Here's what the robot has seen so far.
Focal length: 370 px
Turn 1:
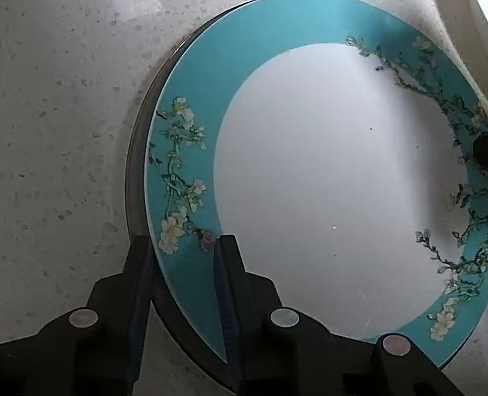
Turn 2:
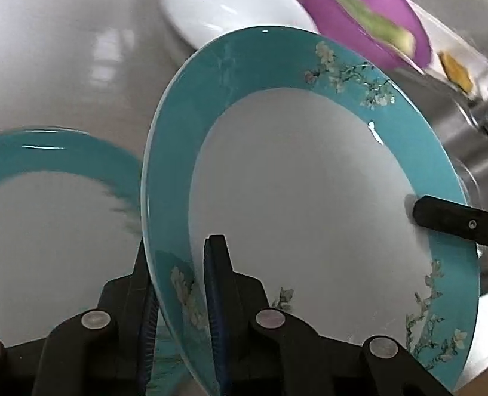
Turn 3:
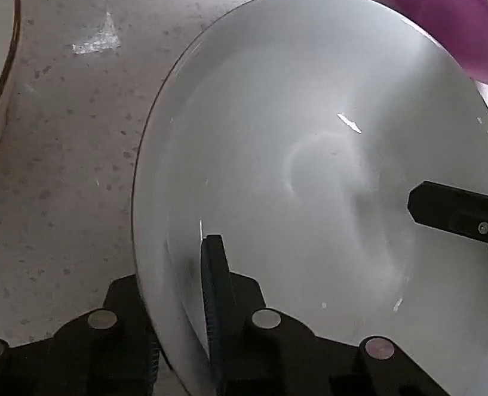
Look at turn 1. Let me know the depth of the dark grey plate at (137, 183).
about 12.6 centimetres
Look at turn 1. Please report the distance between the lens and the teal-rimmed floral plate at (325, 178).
about 15.3 centimetres
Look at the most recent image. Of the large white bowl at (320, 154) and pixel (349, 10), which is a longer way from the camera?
the large white bowl at (320, 154)
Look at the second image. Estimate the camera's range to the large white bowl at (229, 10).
about 33.3 centimetres
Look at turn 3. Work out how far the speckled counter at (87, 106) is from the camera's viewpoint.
about 12.4 centimetres
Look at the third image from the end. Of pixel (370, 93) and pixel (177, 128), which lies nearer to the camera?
pixel (177, 128)
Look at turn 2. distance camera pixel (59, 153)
about 20.9 centimetres
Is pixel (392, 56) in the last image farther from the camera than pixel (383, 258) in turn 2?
no
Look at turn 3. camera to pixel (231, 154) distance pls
about 13.9 centimetres
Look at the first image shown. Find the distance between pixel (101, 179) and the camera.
about 13.6 centimetres
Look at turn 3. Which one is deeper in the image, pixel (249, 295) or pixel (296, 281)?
pixel (296, 281)
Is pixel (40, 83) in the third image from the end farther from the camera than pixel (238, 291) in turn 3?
yes
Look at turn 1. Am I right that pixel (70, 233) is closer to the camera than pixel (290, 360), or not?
no
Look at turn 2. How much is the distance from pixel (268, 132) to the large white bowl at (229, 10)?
about 23.8 centimetres
